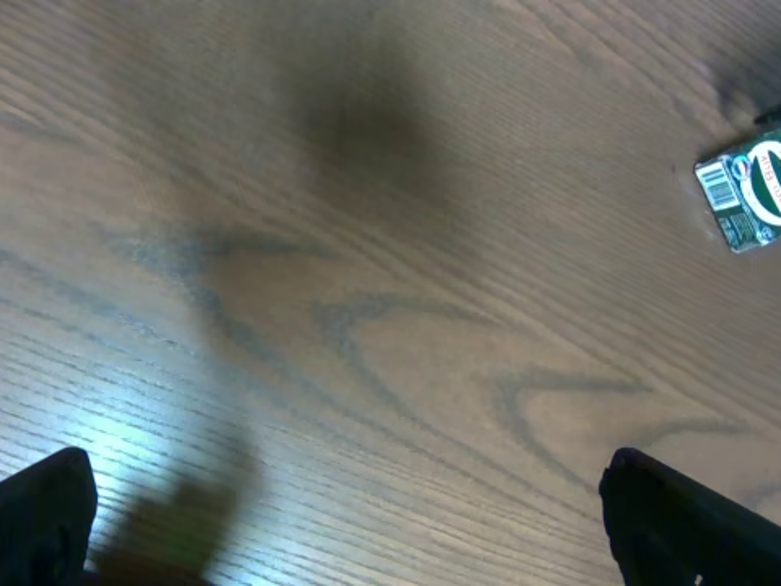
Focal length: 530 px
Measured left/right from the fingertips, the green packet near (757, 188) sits 10 in right.
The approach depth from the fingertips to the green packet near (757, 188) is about 10 in.
